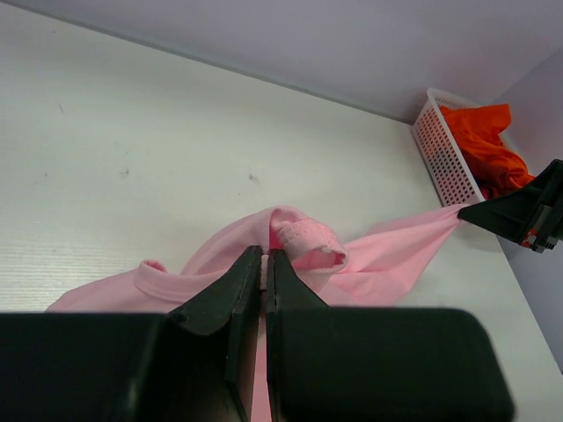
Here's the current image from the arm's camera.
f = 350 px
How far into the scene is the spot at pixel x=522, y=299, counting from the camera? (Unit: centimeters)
Somewhere near 72.1 cm.
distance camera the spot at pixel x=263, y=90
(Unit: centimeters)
About 69.4 cm.
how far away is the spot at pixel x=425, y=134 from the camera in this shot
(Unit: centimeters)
Roughly 81.4 cm from the viewpoint.
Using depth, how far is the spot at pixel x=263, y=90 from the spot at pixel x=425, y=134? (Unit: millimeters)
My estimate is 403 mm.
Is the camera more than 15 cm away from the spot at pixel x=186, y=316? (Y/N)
N
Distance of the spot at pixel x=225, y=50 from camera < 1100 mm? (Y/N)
Y
